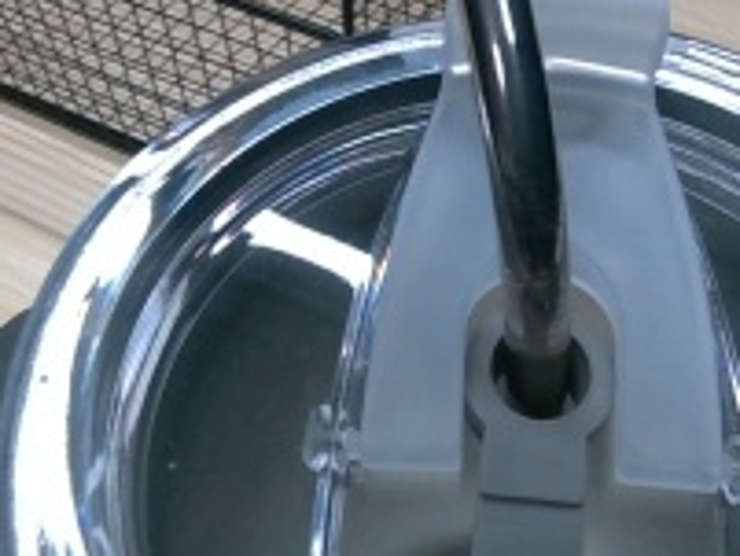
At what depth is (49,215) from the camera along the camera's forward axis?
13.23 inches

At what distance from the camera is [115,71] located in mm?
386

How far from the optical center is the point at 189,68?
0.38 meters

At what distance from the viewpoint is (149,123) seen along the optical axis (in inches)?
14.27

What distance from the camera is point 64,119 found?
365 mm

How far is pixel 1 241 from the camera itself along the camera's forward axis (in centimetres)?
32.8
